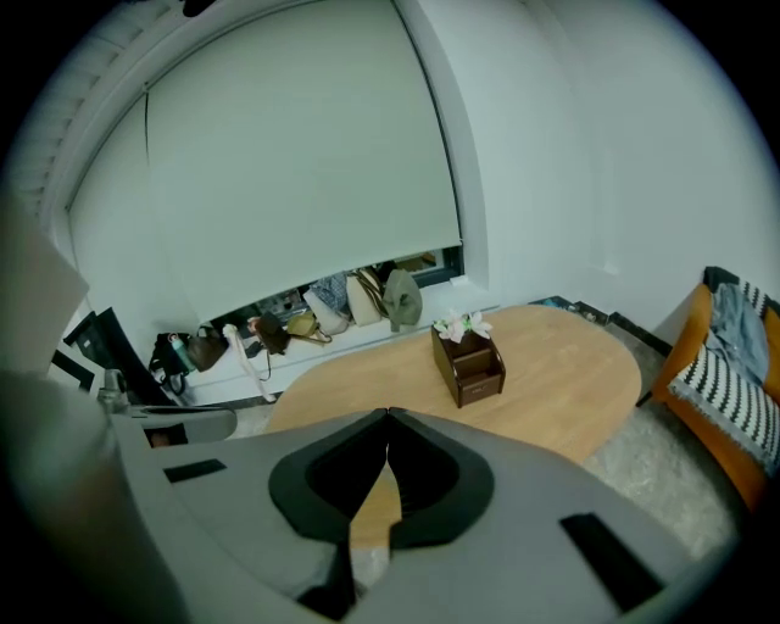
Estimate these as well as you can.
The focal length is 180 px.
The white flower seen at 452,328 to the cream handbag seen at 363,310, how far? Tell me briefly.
I'd say 53.6 centimetres.
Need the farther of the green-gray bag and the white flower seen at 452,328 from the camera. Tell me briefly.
The green-gray bag is farther.
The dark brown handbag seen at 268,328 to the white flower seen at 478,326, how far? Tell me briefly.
Around 88.9 centimetres.
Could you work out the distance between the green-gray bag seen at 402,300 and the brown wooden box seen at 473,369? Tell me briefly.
Best guess: 46.1 centimetres.
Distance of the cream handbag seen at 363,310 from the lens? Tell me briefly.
Around 84.3 centimetres.
